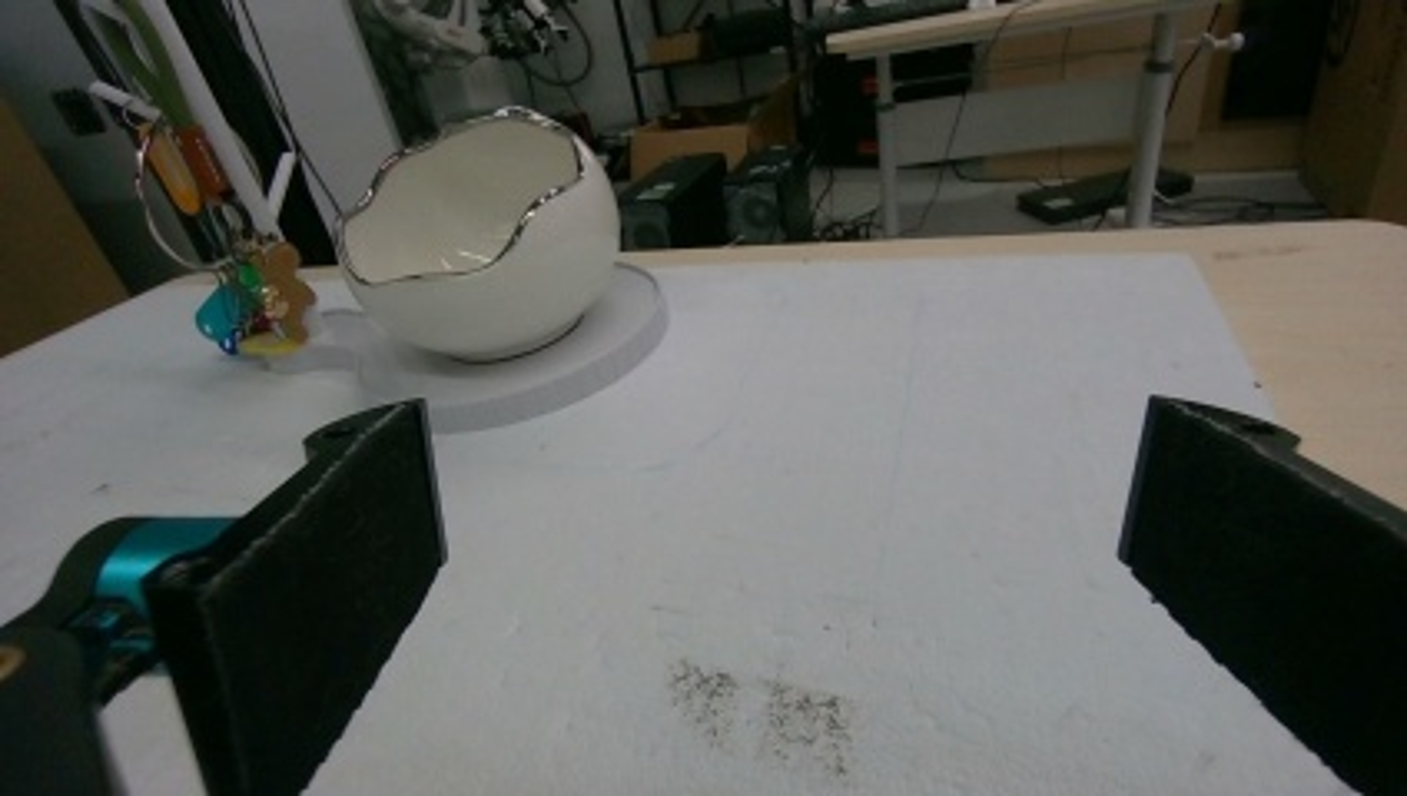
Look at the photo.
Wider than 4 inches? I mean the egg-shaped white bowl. yes
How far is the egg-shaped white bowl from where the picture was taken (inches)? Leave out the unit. 15.6
